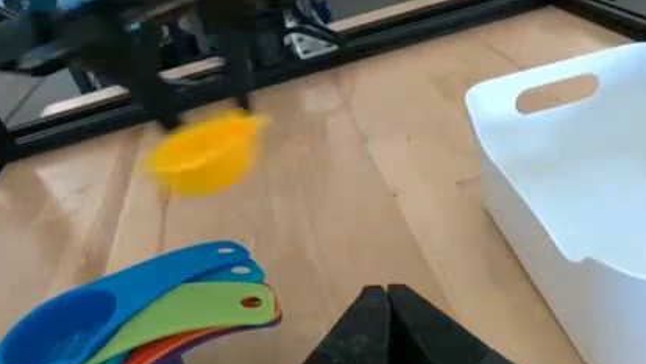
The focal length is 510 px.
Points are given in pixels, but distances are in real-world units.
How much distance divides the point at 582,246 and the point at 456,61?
0.32 metres

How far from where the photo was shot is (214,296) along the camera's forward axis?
0.24 meters

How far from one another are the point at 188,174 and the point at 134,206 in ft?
0.89

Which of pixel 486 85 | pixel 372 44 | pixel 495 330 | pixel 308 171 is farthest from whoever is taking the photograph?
pixel 372 44

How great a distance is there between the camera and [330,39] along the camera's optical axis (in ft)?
2.09

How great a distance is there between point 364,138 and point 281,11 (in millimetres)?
248

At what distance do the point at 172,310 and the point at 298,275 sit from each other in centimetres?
11.2

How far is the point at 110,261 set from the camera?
39.8cm

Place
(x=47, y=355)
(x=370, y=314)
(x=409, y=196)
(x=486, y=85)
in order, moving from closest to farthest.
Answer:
(x=370, y=314), (x=47, y=355), (x=486, y=85), (x=409, y=196)

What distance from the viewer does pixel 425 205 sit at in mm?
366

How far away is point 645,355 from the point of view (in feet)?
0.67

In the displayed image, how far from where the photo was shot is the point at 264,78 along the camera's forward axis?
62.2 cm

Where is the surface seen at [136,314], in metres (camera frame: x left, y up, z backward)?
(0.087, -0.062, -0.234)

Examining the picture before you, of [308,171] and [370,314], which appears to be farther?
[308,171]

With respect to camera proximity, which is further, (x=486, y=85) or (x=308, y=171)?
(x=308, y=171)

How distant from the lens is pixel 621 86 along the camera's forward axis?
13.27 inches

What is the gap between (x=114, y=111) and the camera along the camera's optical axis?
0.63 meters

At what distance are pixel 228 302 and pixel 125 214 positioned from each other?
0.25m

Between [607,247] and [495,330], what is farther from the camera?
[607,247]

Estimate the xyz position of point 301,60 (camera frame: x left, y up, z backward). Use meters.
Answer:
(0.025, 0.146, -0.625)

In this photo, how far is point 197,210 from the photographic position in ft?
1.42

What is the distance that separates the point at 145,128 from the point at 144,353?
429mm

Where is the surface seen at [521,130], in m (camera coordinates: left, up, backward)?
(-0.136, 0.035, -0.346)
